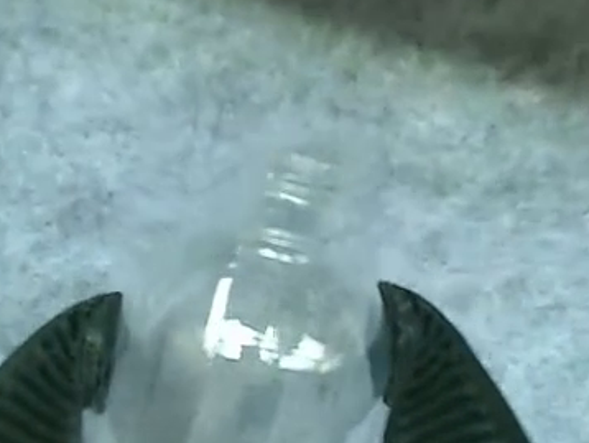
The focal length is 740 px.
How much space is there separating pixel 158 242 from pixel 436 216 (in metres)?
0.047

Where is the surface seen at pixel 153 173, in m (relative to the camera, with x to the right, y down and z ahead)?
(-0.023, -0.008, 0.121)

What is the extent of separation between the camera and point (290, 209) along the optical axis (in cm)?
12.3

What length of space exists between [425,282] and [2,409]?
71 mm

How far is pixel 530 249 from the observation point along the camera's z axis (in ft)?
0.421

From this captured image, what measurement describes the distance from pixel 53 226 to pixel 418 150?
0.206 feet

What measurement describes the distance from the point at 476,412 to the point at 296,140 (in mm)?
48

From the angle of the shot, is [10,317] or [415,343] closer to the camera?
[415,343]

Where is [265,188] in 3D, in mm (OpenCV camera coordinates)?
(-5, -5, 122)

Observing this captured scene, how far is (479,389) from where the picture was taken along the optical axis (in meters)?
0.102

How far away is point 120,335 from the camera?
0.390 feet

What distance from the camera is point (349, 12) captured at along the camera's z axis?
0.362 feet

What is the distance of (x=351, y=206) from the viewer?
4.89 inches

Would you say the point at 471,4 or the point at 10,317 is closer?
the point at 471,4

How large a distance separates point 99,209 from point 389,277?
51 mm

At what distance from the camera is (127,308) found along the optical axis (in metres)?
0.125

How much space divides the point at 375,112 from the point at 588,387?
0.067 meters

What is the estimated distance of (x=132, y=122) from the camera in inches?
4.63

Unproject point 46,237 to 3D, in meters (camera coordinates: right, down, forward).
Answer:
(-0.043, 0.003, 0.126)

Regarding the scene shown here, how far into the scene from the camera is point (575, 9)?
11.1 centimetres
